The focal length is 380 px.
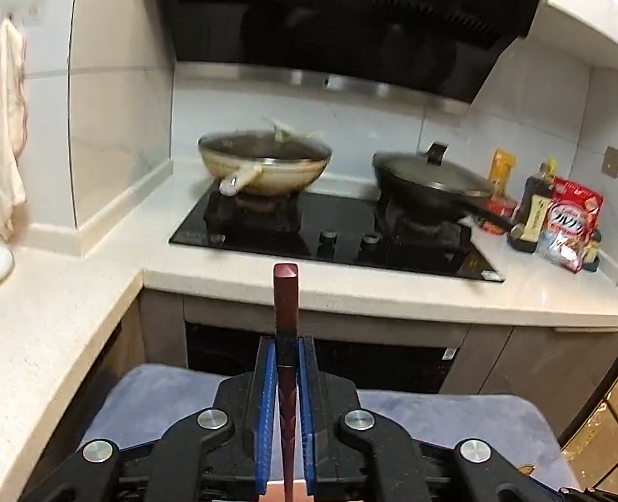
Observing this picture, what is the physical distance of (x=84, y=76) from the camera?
1.785 ft

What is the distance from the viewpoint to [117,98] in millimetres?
699

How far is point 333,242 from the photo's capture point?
0.800 meters

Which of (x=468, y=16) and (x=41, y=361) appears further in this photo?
(x=468, y=16)

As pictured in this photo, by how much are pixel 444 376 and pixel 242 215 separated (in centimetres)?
61.7

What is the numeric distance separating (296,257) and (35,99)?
61.0 centimetres

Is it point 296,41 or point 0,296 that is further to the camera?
point 296,41

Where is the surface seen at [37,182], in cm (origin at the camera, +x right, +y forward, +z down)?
(-52.0, 57.5, -13.2)

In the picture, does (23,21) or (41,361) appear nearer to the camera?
(41,361)

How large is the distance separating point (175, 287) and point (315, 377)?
62.3 centimetres

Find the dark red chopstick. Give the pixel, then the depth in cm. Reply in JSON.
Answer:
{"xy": [285, 334], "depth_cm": 11.6}

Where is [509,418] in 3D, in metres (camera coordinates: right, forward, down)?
(0.335, 0.511, 0.275)

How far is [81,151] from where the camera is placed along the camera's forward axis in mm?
597

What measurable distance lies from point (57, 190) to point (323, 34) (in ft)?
2.437

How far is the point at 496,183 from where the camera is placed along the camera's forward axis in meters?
1.146

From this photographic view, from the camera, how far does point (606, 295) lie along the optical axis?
82.1 cm

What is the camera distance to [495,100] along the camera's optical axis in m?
1.070

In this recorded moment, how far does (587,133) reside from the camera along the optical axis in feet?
3.460
